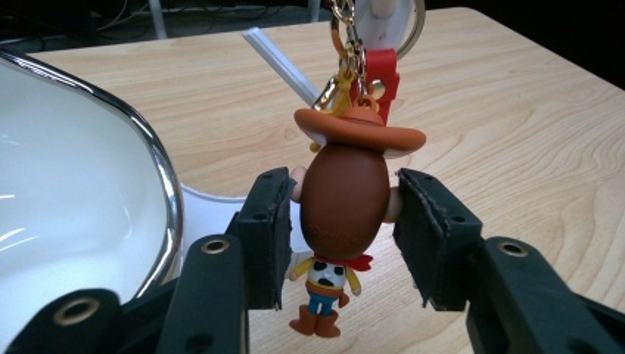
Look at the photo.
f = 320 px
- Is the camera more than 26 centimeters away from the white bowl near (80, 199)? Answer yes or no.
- no
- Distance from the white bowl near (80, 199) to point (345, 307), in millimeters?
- Best guess: 143 millimeters.
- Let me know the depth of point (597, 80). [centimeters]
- About 40.5 centimeters.
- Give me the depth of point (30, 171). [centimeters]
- 13.4 centimeters.
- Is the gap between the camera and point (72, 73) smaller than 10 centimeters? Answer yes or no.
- no
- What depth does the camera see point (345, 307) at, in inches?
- Somewhere near 6.8 inches.
